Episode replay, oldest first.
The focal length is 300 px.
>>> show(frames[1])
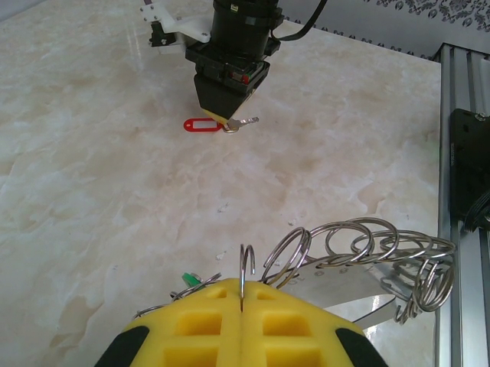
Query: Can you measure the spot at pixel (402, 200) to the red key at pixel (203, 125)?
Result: Somewhere around 0.252 m.
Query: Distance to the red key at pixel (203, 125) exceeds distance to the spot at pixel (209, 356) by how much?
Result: Something like 0.320 m.
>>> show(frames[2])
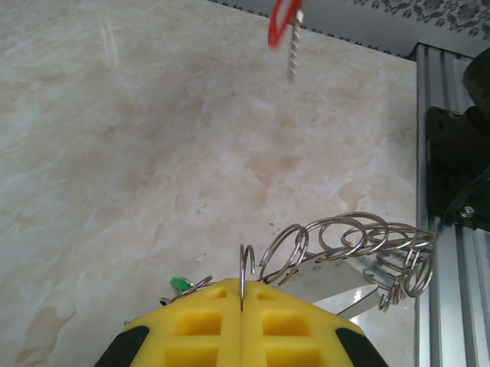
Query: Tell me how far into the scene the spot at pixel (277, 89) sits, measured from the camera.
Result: The depth is 0.437 m.
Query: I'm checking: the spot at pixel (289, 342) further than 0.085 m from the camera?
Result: nope
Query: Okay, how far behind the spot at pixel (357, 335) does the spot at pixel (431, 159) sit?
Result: The spot at pixel (431, 159) sits 0.313 m further back.
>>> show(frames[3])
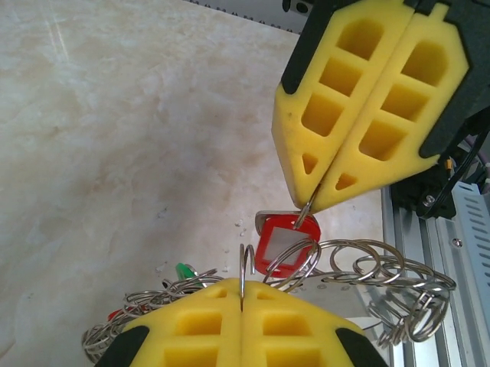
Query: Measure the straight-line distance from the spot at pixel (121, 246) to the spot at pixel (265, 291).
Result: Estimated: 0.202 m.
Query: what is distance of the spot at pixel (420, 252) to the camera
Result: The spot at pixel (420, 252) sits about 0.302 m away.
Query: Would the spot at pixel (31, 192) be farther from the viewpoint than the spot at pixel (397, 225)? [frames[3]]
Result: nope
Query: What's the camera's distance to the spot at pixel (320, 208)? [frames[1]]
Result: It's 0.322 m away.
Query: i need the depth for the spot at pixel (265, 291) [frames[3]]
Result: Around 0.083 m.
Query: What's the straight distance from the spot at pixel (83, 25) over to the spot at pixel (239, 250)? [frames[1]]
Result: Estimated: 0.484 m.
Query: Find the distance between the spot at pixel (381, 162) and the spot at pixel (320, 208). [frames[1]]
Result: Estimated: 0.115 m.
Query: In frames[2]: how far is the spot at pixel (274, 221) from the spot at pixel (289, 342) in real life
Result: Around 0.246 m, point to point.
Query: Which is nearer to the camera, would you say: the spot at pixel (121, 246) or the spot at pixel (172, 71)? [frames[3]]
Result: The spot at pixel (121, 246).
